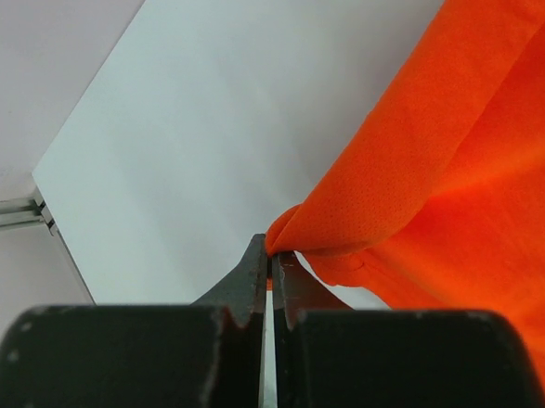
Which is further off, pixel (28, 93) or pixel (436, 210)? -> pixel (28, 93)
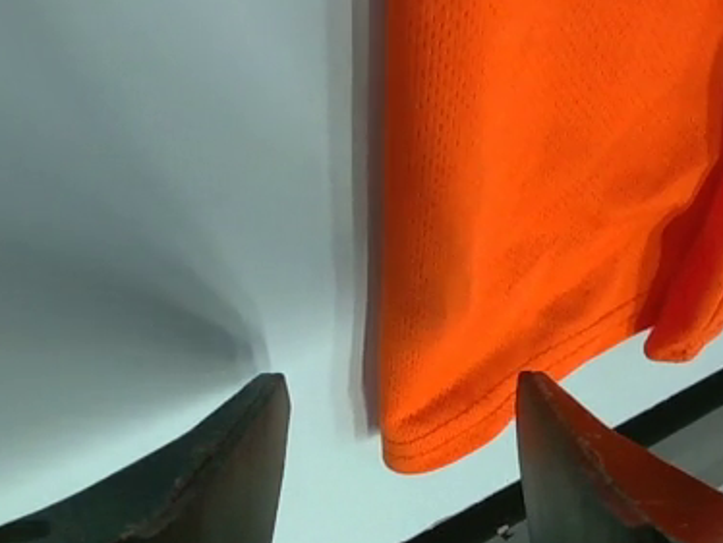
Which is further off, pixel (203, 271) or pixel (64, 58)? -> pixel (203, 271)
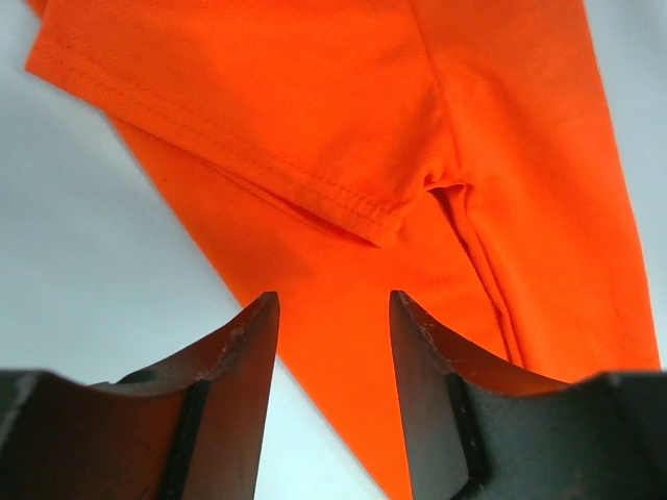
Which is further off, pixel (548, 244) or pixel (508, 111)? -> pixel (548, 244)
